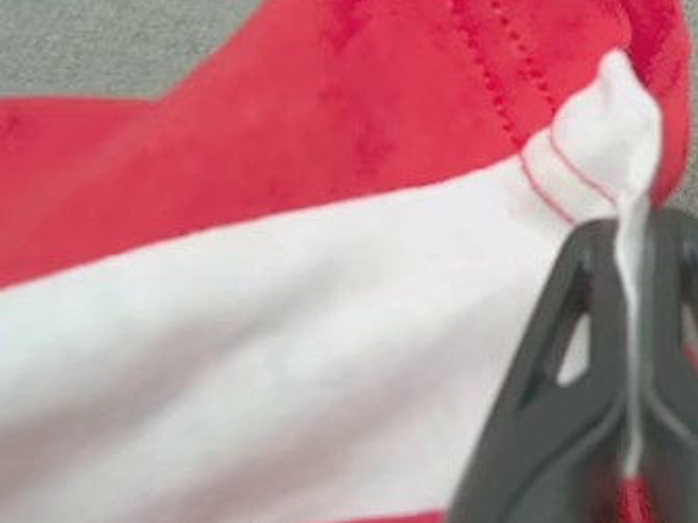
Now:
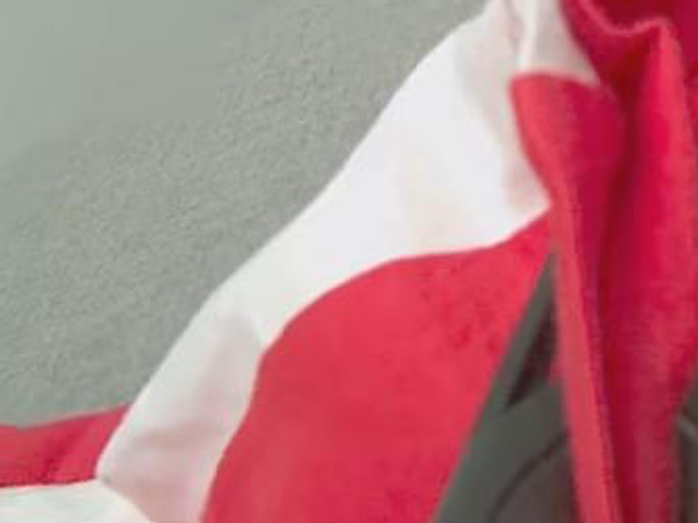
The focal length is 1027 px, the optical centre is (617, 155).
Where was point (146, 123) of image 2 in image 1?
out of view
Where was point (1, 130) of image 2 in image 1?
out of view
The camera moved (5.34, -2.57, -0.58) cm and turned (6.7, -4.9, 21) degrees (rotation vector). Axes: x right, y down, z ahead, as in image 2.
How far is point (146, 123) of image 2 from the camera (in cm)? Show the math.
Same point in image 1: out of view, so can't triangulate
Depth: about 37.4 cm
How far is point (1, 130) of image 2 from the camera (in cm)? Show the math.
Same point in image 1: out of view, so can't triangulate
Depth: about 89.1 cm
